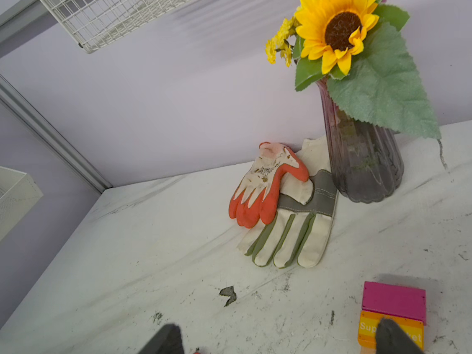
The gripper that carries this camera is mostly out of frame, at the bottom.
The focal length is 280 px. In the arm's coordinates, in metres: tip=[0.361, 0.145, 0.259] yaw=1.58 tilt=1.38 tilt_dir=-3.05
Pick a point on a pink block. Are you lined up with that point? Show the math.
Pink block: at (387, 299)
Going straight down, the gripper lands: below the picture
Gap right in the picture ≈ 0.038 m
Gap up in the picture ≈ 0.108 m
Picture right, in the arm's axes = (cos(yaw), sin(yaw)) = (cos(1.58), sin(1.58)) = (-0.009, 1.000)
Picture up, in the arm's axes = (-sin(yaw), cos(yaw)) = (-1.000, -0.009)
Move = gap right * picture right + gap up * picture up = 0.038 * (-0.009, 1.000) + 0.108 * (-1.000, -0.009) = (-0.108, 0.037) m
New position = tip + move = (0.361, 0.145) + (-0.108, 0.037) = (0.253, 0.182) m
Distance to move = sqrt((-0.108)^2 + 0.037^2) = 0.114 m
Lined up (within 0.02 m)? 0.114 >= 0.02, so no
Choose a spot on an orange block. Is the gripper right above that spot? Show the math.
Orange block: at (367, 319)
Going straight down, the gripper lands: below the picture
Gap right in the picture ≈ 0.014 m
Gap up in the picture ≈ 0.095 m
Picture right, in the arm's axes = (cos(yaw), sin(yaw)) = (cos(1.58), sin(1.58)) = (-0.009, 1.000)
Picture up, in the arm's axes = (-sin(yaw), cos(yaw)) = (-1.000, -0.009)
Move = gap right * picture right + gap up * picture up = 0.014 * (-0.009, 1.000) + 0.095 * (-1.000, -0.009) = (-0.095, 0.013) m
New position = tip + move = (0.361, 0.145) + (-0.095, 0.013) = (0.266, 0.158) m
Distance to move = sqrt((-0.095)^2 + 0.013^2) = 0.096 m
Lined up (within 0.02 m)? 0.096 >= 0.02, so no
